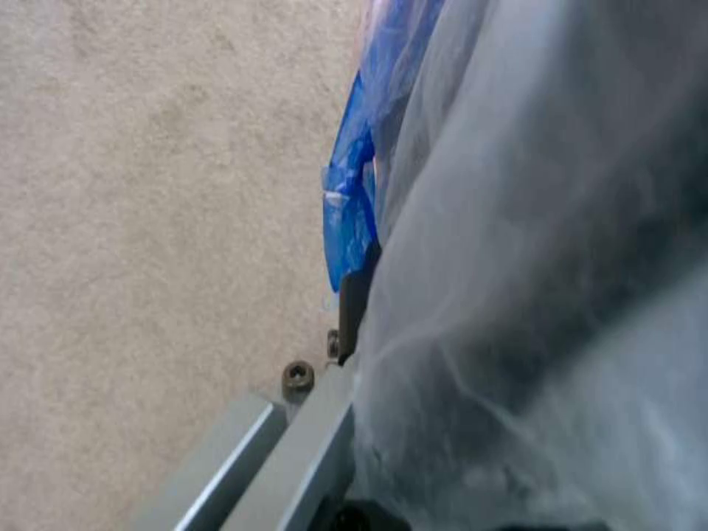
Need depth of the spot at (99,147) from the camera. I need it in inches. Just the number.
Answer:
14.0
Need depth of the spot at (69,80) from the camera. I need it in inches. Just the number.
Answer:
13.5
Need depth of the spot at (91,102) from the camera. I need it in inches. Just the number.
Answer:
13.8
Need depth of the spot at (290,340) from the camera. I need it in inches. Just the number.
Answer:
17.6
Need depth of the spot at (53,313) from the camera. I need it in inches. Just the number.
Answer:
13.9
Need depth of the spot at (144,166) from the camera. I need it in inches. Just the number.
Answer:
14.6
